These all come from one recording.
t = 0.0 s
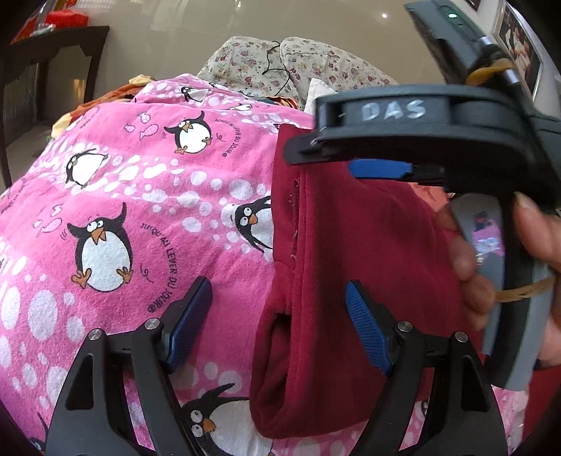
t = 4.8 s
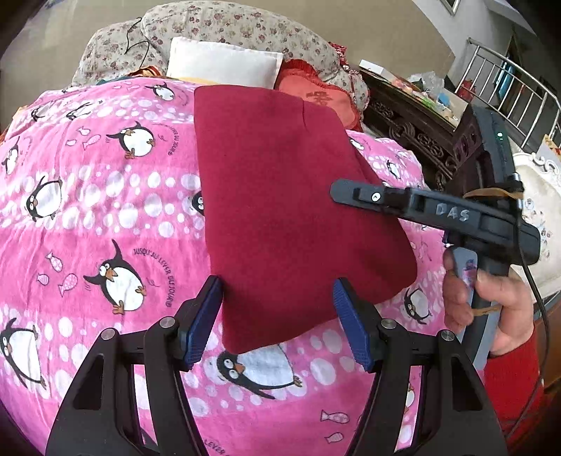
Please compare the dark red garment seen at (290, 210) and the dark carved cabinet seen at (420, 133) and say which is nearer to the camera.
The dark red garment.
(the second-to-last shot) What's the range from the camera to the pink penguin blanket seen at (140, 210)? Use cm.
11.7 cm.
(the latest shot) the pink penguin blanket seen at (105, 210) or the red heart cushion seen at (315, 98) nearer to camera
The pink penguin blanket.
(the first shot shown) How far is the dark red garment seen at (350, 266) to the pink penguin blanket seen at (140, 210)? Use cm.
14.0 cm.
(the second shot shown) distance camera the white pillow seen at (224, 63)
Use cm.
56.5 cm.
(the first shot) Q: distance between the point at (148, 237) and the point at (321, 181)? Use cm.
11.8 cm.
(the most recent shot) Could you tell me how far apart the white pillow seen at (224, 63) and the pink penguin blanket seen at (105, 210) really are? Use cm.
70.0 cm.
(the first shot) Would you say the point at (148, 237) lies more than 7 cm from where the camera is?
Yes.
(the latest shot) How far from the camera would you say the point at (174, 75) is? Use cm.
52.9 cm.
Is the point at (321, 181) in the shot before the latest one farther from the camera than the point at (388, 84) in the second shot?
No.
